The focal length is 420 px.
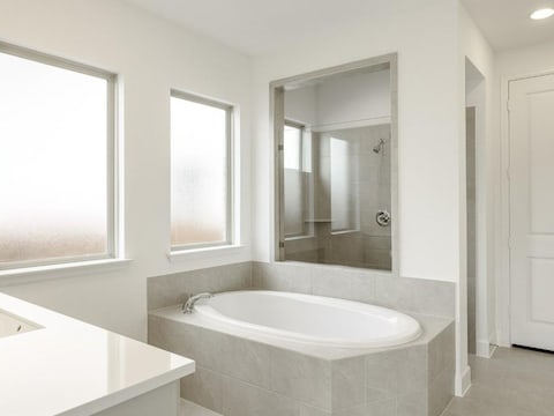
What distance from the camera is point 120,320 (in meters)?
2.69

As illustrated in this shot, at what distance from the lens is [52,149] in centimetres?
243

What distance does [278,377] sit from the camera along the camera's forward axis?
2.17m

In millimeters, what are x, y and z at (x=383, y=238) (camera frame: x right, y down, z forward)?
(810, 231, 3125)

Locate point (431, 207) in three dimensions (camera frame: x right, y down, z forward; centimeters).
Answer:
(100, 0, 265)

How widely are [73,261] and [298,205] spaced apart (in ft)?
5.97

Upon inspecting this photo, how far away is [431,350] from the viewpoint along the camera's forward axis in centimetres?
216

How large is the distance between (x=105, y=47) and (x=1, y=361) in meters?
2.11

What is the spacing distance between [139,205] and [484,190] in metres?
2.58

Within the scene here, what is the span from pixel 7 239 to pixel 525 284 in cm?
364

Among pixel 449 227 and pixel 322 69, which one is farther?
pixel 322 69

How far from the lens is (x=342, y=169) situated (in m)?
3.60

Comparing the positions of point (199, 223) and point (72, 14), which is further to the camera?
point (199, 223)

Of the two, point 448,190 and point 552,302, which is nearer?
point 448,190

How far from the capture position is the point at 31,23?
229cm

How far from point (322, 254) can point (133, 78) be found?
6.32 feet

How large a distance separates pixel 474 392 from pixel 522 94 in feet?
7.72

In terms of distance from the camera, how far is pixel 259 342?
227cm

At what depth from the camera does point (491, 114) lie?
3382 mm

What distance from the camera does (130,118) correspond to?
274 centimetres

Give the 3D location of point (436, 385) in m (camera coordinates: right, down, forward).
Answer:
(0.88, 0.97, 2.24)
